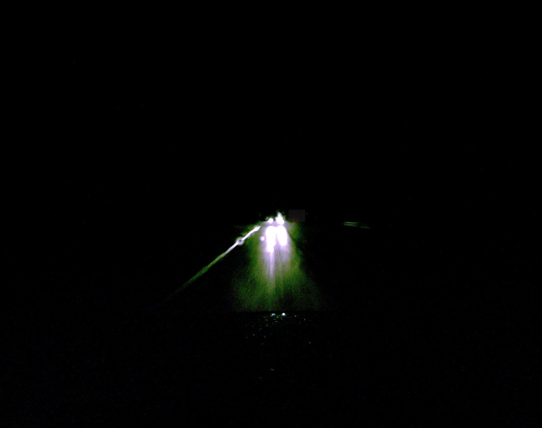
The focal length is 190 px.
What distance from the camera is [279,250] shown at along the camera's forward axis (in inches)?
354

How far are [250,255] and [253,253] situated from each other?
1.09 feet

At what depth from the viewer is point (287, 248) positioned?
9442 millimetres

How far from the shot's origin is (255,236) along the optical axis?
48.7 ft

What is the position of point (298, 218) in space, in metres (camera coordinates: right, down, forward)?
(5.61, 0.55, 40.67)

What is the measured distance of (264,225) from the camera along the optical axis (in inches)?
1184

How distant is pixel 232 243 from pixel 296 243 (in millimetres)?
3527

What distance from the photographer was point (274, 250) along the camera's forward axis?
9.02 m

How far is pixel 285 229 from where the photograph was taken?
68.1ft

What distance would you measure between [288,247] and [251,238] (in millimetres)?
4821

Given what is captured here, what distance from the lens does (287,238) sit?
13.3m

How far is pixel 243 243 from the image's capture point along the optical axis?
37.9 ft

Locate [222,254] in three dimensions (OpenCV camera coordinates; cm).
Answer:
(-200, 156, 772)

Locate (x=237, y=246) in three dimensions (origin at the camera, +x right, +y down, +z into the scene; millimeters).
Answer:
(-1851, 1607, 10207)

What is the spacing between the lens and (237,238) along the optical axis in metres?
12.4

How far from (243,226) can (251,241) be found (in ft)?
31.9
